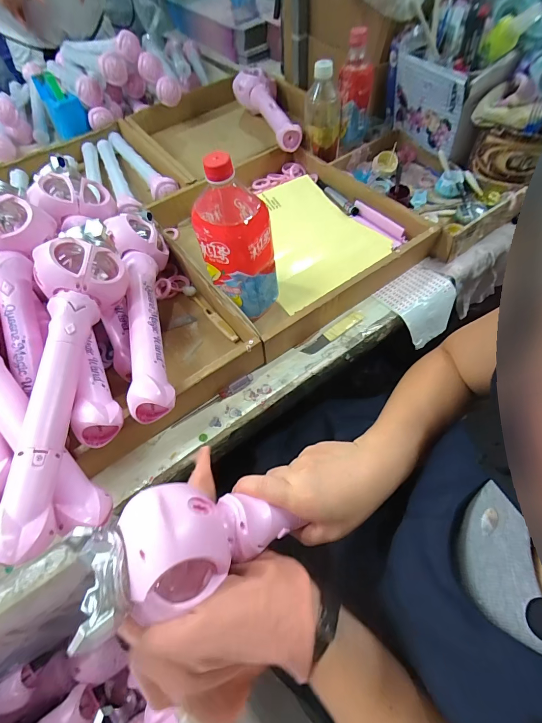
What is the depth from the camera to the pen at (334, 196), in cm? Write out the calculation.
Edges: (315, 182), (359, 211)
Real span across the line of sight ≈ 10.0 cm
Span in the image = √((359 − 315)² + (211 − 182)²) = 53 px
Focal length ≈ 350 px
Distance = focal length × real span ÷ span in the image = 350 × 10.0 ÷ 53 = 66.0 cm
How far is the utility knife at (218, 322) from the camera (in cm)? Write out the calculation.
Edges: (193, 296), (237, 342)
Real span across the line of sight ≈ 9.7 cm
Span in the image = √((237 − 193)² + (342 − 296)²) = 64 px
Distance = focal length × real span ÷ span in the image = 350 × 9.7 ÷ 64 = 53.0 cm
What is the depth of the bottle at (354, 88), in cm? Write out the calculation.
Edges: (356, 26), (355, 147)
Real span across the line of sight ≈ 22.1 cm
Span in the image = √((356 − 355)² + (147 − 26)²) = 121 px
Distance = focal length × real span ÷ span in the image = 350 × 22.1 ÷ 121 = 63.9 cm
